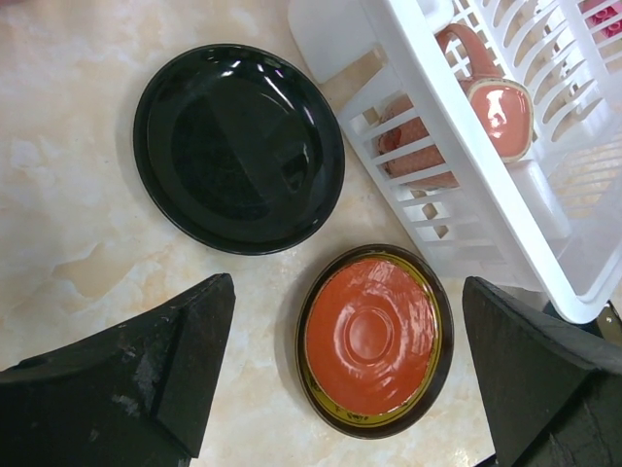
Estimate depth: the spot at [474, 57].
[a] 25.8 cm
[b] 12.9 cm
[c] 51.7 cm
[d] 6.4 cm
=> [a] 25.8 cm
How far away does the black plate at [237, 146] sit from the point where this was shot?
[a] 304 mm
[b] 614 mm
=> [a] 304 mm
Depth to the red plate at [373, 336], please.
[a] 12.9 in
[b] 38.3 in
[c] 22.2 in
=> [a] 12.9 in
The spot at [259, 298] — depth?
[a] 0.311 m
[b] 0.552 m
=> [a] 0.311 m
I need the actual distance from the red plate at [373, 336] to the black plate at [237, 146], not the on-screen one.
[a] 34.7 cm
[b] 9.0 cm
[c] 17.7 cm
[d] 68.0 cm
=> [c] 17.7 cm
